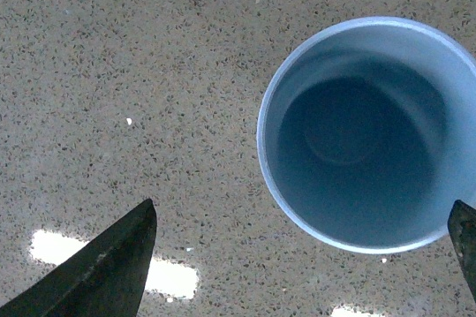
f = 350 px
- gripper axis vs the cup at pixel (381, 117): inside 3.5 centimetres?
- No
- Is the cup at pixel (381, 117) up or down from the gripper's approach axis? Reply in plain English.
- For pointing at the cup at pixel (381, 117), the required vertical shift in the end effector's frame is down.
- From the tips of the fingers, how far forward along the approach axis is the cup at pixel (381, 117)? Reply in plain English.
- The axial distance from the jaws to the cup at pixel (381, 117) is 11.1 centimetres.
